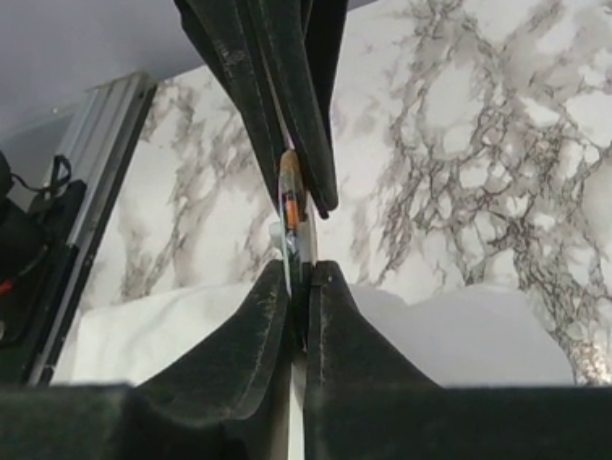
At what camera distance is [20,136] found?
0.856 meters

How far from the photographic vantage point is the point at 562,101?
46.3 cm

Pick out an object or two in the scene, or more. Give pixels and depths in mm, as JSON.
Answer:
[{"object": "brooch", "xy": [290, 203], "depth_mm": 138}]

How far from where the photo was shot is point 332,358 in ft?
0.290

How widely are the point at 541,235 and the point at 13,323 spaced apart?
45.9 centimetres

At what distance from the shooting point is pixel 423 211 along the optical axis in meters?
0.460

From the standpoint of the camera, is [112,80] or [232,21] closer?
[232,21]

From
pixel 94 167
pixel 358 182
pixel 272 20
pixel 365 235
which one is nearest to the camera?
pixel 272 20

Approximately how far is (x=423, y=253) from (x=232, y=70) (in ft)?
1.054

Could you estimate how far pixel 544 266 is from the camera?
15.28 inches

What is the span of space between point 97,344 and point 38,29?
0.453 metres

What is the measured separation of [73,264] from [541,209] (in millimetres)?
434

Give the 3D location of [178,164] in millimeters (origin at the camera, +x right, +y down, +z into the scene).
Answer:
(-128, -67, 644)

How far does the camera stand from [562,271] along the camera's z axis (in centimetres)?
38.1

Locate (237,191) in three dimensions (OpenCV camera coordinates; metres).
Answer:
(-0.061, -0.035, 0.572)

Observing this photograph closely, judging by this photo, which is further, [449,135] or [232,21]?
[449,135]

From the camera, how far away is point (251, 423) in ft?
0.204

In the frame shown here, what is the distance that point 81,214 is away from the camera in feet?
2.174
